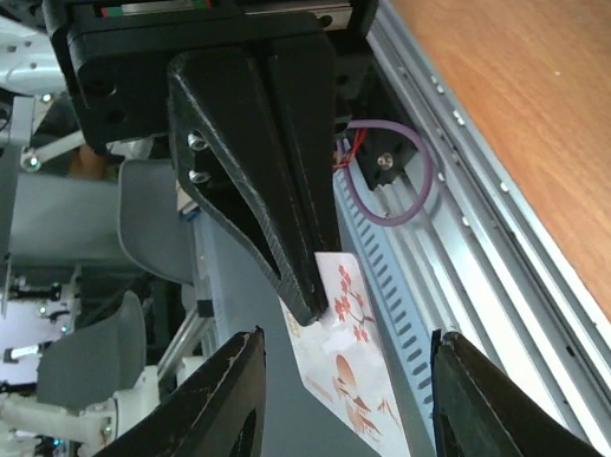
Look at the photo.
What's the approach distance from the fingertips to the white card seen at 339,350? 2.2cm
Follow the gripper's pointing line: does it get within 3.9cm of the white card seen at 339,350? yes
